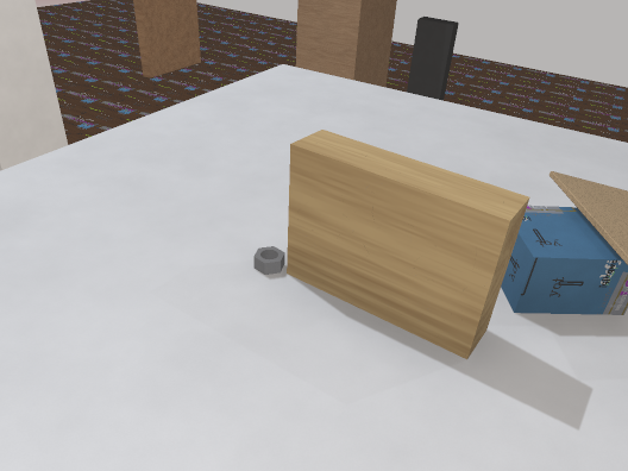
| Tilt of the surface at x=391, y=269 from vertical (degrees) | 0 |
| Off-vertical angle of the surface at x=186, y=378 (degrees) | 90 |
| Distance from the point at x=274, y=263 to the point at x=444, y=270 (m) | 0.12 |
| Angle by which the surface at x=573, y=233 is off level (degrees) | 0 |
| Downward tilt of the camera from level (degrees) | 32 |
